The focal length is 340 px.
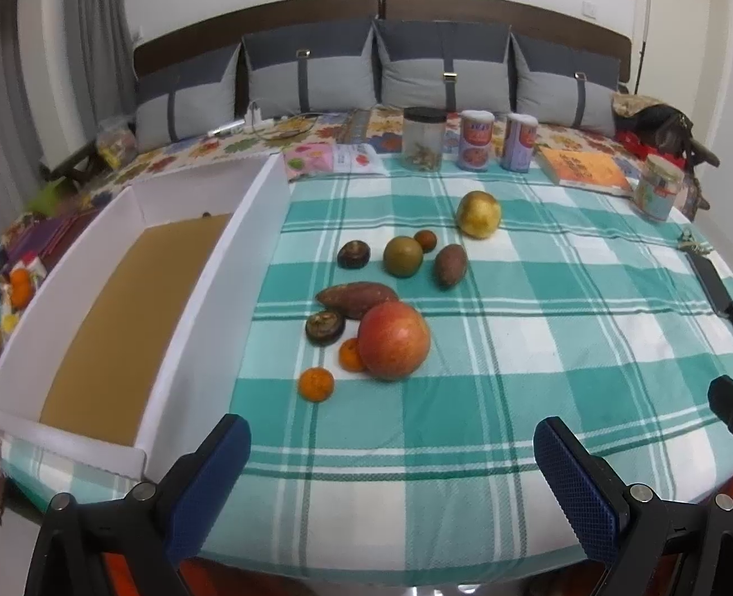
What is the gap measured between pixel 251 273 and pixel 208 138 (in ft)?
3.873

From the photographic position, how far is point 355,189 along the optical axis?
59.2 centimetres

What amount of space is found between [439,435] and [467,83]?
138.8 centimetres

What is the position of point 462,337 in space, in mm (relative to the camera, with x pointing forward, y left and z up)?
(345, -99, -40)

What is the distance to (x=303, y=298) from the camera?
401 mm

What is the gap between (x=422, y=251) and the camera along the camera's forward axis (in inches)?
15.97

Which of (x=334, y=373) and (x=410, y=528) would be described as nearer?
(x=410, y=528)

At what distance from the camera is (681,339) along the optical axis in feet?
1.019

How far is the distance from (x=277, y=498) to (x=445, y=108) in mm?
1428

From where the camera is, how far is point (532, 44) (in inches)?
42.33

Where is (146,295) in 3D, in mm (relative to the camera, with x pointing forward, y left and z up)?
(421, 314, 8)

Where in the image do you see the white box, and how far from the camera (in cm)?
(132,307), 40.5 cm

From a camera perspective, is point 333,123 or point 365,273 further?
point 333,123

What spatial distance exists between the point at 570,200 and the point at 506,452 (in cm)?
51.2

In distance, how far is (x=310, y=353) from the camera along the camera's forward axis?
0.344 meters

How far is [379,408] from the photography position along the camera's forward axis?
0.295 metres

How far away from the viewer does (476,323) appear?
35.7cm

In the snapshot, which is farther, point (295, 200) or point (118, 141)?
point (118, 141)
